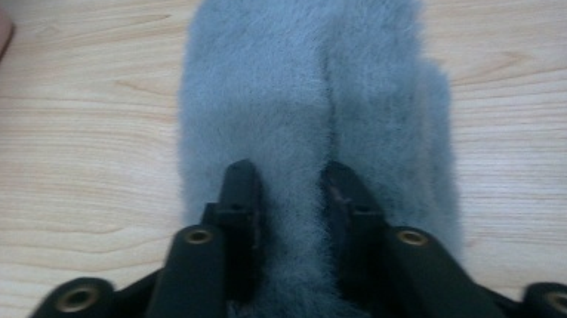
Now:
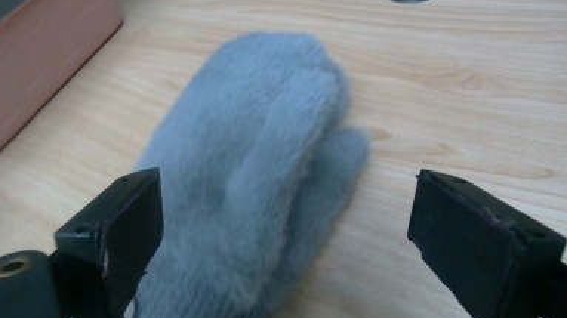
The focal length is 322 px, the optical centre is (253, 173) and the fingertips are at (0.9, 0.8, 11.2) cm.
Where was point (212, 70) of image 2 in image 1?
[221, 34]
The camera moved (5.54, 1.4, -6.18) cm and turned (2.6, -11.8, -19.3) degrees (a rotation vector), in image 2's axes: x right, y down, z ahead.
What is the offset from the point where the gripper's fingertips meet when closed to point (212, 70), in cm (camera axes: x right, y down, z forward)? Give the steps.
Match in image 1: (221, 34)
Lens distortion: small
Without the rotation = (221, 34) rotated by (-2.6, 11.8, 19.3) degrees = (332, 57)
Disparity in x = 332 - 212 = 120 px
Pixels from centre = 332 - 253 = 79 px
Depth = (focal length * move right - pixels from centre * move ahead) / disparity = (322 * 5.54 - 79 * (-6.18)) / 120 = (1783.88 - (-488.22)) / 120 = 2272.1 / 120 = 18.9 cm
Right of the camera = (x - centre x) * depth / focal length = (212 - 253) * 18.9 / 322 = -2.4 cm
Down from the camera = (y - centre y) * depth / focal length = (70 - 173) * 18.9 / 322 = -6.0 cm
From the fingertips = (right, down, depth) - fingertips = (-2.4, -6.0, 18.9) - (0.9, 0.8, 11.2) = (-3.3, -6.8, 7.7) cm
Would closing now pinch that exact spot? no
